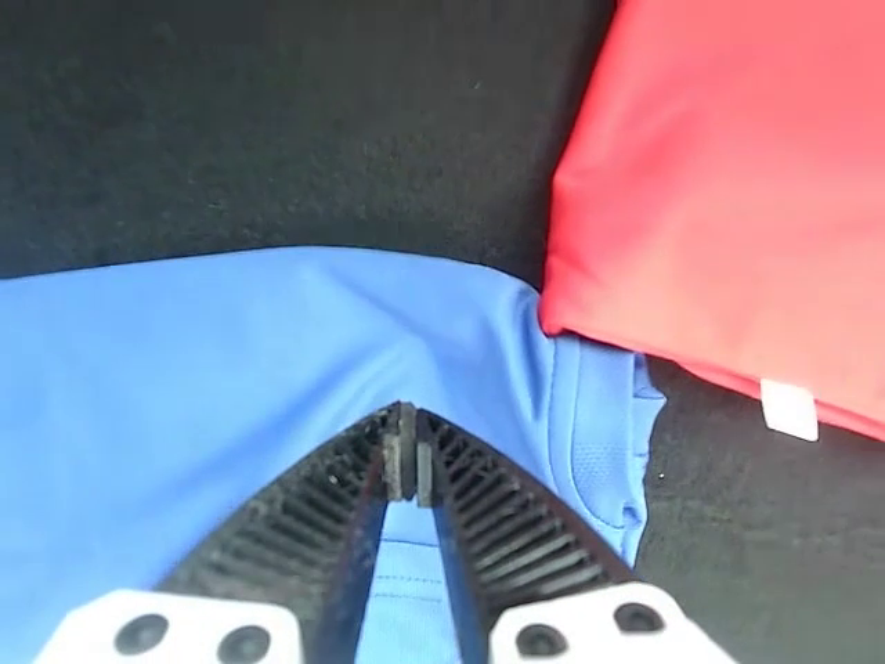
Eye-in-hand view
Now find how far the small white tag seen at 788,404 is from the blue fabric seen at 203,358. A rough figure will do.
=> Approximately 0.18 m
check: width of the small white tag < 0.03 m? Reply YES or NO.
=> YES
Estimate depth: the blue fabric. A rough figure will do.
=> Approximately 0.20 m
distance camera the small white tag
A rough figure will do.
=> Approximately 0.19 m
